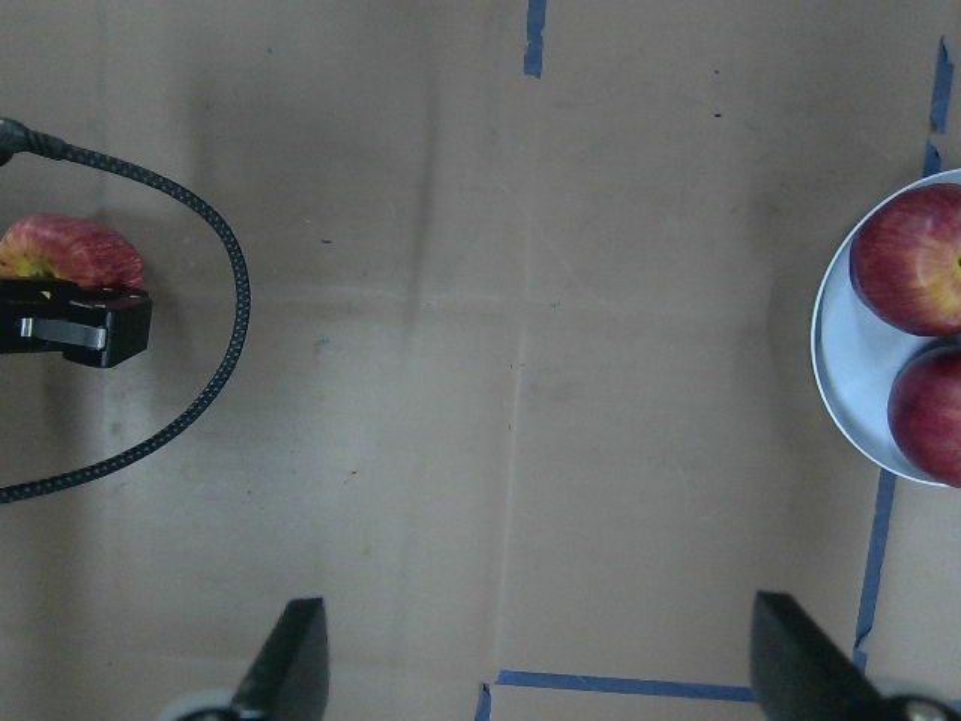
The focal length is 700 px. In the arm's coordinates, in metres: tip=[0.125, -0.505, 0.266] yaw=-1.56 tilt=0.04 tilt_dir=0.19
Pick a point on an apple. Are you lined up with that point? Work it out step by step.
Apple: pixel (906, 248)
Where the gripper would land: (510, 429)
Offset right in the image ≈ 0.196 m
Offset up in the image ≈ 0.099 m
Image right, in the arm's axes = (cos(yaw), sin(yaw)) = (cos(-1.56), sin(-1.56)) = (0.011, -1.000)
Image up, in the arm's axes = (-sin(yaw), cos(yaw)) = (1.000, 0.011)
Move = offset right · image right + offset up · image up = 0.196 · (0.011, -1.000) + 0.099 · (1.000, 0.011) = (0.101, -0.195) m
New position = tip + move = (0.125, -0.505) + (0.101, -0.195) = (0.226, -0.700) m
Length of the move = √(0.101² + (-0.195)²) = 0.220 m
Lined up (within 0.02 m)? 0.220 ≥ 0.02, so no
